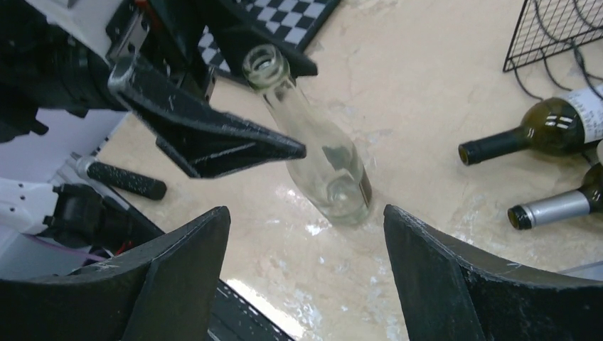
Query: How far is the dark green wine bottle @ x=577, y=202 from the end of the gripper fingers? Answer in a sentence.
Result: Measured from the fingertips, the dark green wine bottle @ x=577, y=202 is 336 mm away.
